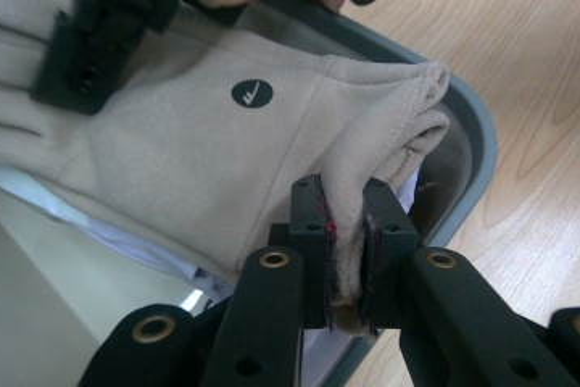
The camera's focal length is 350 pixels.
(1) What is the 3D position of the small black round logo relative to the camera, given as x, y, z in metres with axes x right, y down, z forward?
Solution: -0.019, -0.038, 0.132
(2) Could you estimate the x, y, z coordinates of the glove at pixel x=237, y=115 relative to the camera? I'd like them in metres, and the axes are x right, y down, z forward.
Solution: -0.024, -0.029, 0.128
